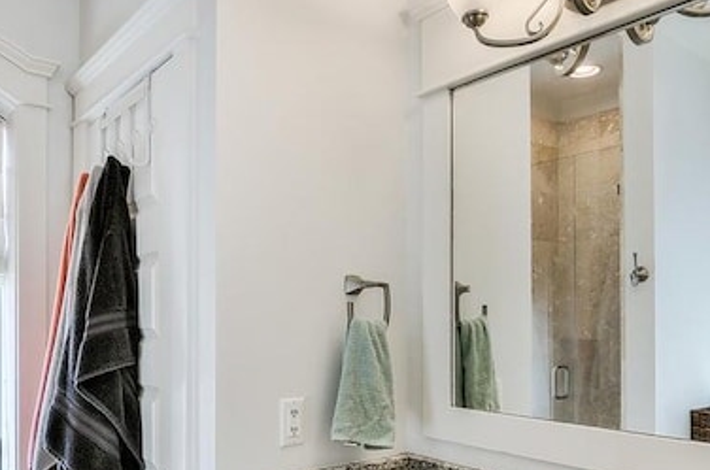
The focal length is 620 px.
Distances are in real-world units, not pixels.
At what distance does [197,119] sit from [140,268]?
0.55 meters

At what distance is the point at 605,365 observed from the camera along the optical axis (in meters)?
1.42

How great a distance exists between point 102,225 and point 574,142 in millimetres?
1322

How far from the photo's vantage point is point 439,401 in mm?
1738

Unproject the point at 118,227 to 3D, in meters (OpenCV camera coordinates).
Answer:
(-0.71, -0.02, 1.82)

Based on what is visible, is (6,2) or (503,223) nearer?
(503,223)

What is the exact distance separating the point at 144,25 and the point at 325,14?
1.76 feet

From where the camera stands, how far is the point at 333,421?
1.59 m

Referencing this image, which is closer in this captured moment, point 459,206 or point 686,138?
point 686,138

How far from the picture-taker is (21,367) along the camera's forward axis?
2099 mm

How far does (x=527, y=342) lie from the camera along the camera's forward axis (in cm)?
159

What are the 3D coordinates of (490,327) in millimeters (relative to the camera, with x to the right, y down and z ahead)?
(362, 253, 1681)

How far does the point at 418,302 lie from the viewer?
1.85 meters

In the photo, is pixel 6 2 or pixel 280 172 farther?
pixel 6 2

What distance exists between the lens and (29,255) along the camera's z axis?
2173 mm

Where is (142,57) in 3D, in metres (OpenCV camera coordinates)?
(-0.64, -0.53, 1.88)

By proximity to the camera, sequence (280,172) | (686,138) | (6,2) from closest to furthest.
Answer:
(686,138) → (280,172) → (6,2)

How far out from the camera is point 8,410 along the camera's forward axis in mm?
2096

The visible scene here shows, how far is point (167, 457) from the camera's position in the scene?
165cm

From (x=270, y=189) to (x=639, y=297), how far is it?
0.89 meters

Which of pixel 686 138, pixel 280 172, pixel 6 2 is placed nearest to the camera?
pixel 686 138

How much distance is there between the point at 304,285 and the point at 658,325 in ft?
2.71

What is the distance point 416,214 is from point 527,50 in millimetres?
536
